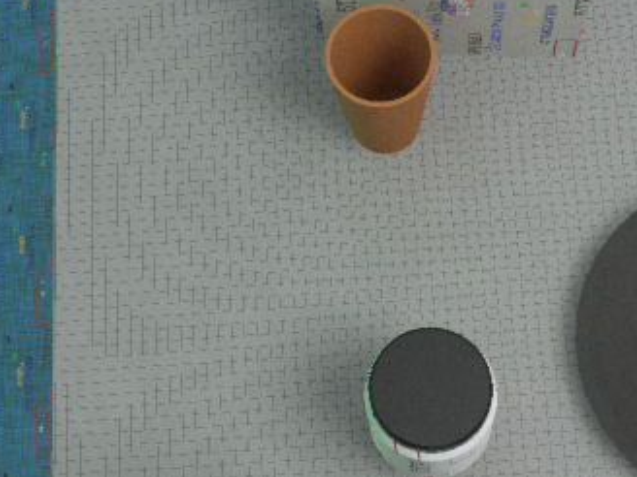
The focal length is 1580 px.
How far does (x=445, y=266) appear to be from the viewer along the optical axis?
3.295 feet

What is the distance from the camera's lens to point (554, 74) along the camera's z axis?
103.6 centimetres

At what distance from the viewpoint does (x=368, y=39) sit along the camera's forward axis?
96.8 cm

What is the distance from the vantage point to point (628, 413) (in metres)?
0.96

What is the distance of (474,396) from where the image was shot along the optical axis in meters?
0.88

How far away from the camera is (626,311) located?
38.52 inches

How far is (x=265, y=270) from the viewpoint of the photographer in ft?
3.32

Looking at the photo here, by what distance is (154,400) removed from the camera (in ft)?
3.26

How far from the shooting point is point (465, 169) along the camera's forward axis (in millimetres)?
1022
